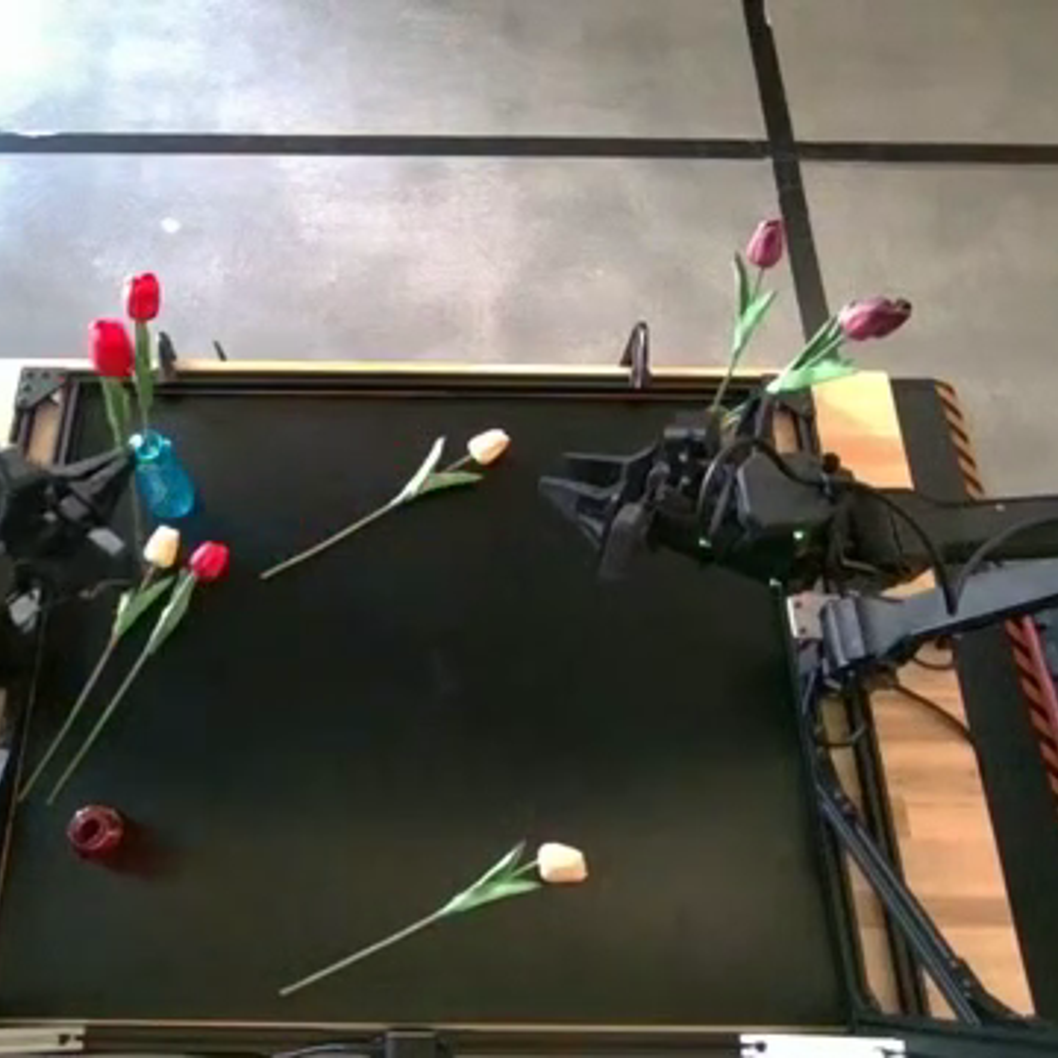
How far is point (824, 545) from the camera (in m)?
0.671
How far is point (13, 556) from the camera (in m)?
0.716
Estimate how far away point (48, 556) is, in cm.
74.4
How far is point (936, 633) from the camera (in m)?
0.864
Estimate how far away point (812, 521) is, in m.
0.624
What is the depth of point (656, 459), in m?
0.780
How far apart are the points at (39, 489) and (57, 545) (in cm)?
6.3
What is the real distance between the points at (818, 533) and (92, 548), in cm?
53.1
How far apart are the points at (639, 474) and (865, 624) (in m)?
0.300
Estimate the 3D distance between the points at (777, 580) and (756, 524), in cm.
7.5
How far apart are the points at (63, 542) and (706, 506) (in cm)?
50.5
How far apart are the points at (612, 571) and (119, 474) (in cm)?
41.2
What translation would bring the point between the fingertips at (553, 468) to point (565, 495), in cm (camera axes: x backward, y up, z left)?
3.2, -2.3, -0.4
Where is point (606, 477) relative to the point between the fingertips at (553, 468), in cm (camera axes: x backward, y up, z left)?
-1.0, -0.7, -4.7
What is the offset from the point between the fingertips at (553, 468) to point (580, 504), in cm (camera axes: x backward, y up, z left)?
3.9, -3.1, -1.5
